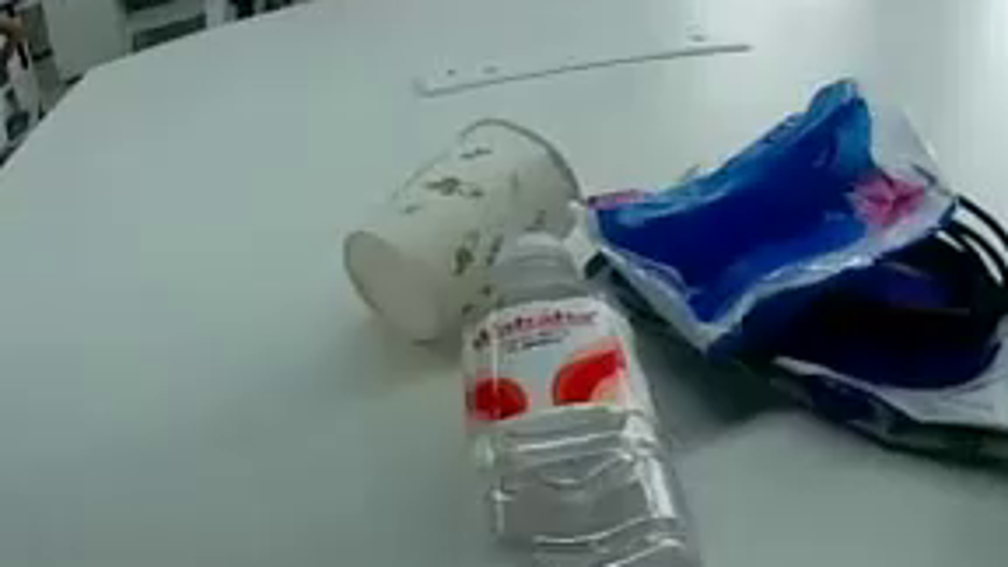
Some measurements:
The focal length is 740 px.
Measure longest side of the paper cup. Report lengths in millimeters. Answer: 99 mm.
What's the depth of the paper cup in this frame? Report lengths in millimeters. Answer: 261 mm.
